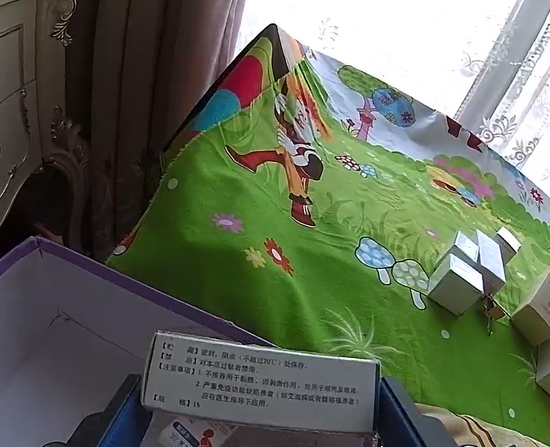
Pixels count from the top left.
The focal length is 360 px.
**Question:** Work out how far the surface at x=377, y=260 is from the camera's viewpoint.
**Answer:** 14.0 inches.

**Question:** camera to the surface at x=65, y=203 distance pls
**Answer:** 30.6 inches.

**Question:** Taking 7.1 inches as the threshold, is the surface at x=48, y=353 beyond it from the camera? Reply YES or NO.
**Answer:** YES.

